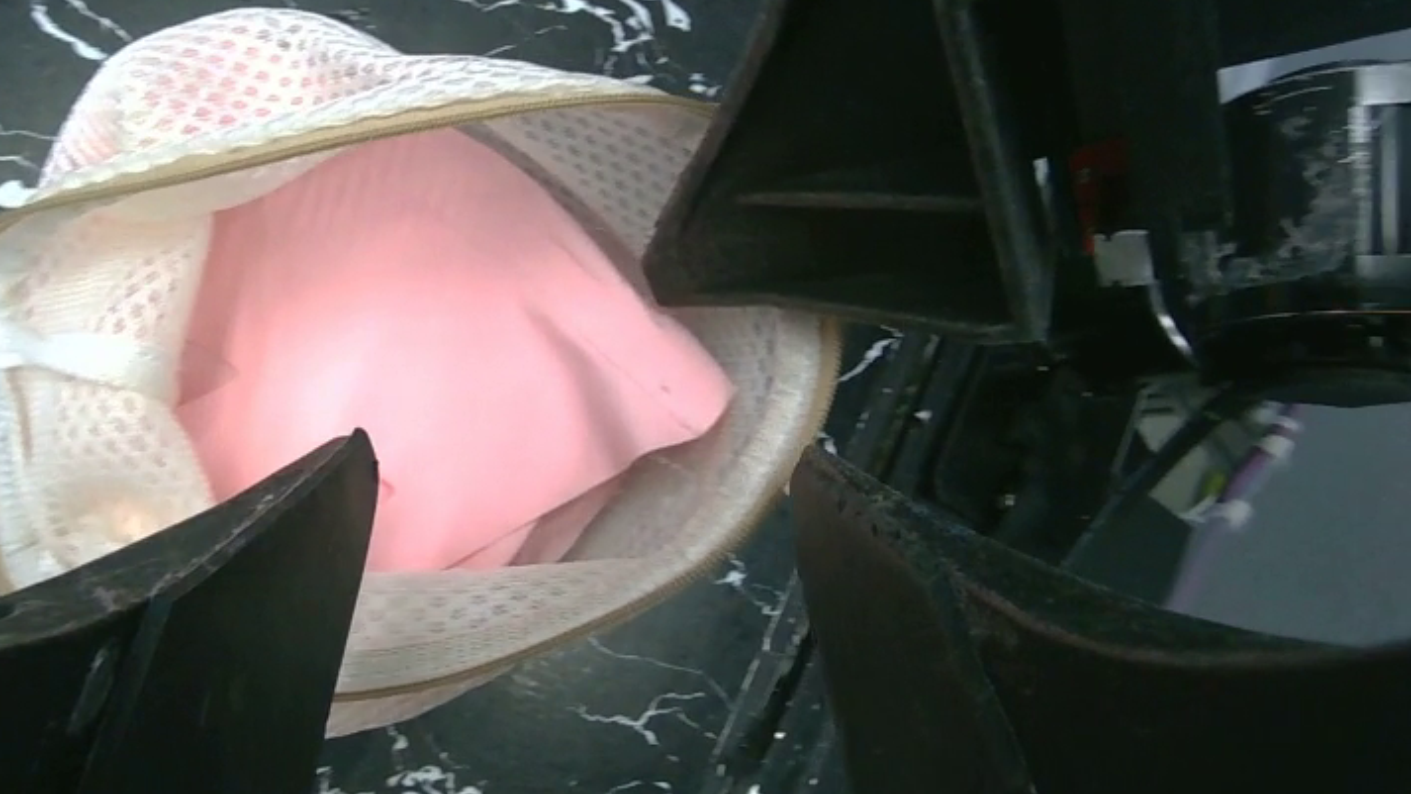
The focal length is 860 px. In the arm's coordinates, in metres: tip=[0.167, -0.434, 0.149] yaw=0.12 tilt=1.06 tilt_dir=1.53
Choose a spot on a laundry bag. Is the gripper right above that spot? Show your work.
Laundry bag: at (12, 385)
Going straight down, the gripper lands at: (529, 470)
Offset right in the image ~ -0.111 m
Offset up in the image ~ 0.018 m
Image right, in the arm's axes = (cos(yaw), sin(yaw)) = (cos(0.12), sin(0.12)) = (0.993, 0.120)
Image up, in the arm's axes = (-sin(yaw), cos(yaw)) = (-0.120, 0.993)
Move = offset right * image right + offset up * image up = -0.111 * (0.993, 0.120) + 0.018 * (-0.120, 0.993) = (-0.112, 0.005) m
New position = tip + move = (0.167, -0.434) + (-0.112, 0.005) = (0.055, -0.429) m
Length of the move = sqrt((-0.112)**2 + 0.005**2) = 0.112 m
Lined up (within 0.02 m)? 0.112 >= 0.02, so no
